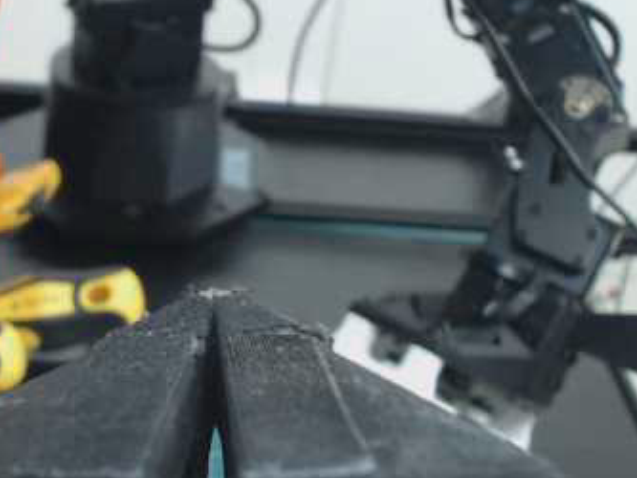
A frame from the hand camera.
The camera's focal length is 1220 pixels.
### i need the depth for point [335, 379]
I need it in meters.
0.111 m

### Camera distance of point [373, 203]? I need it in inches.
35.2 in

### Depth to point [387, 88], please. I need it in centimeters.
162.0 cm

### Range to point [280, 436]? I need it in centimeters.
8.7 cm

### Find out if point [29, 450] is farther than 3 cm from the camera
yes

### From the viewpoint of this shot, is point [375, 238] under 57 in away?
yes

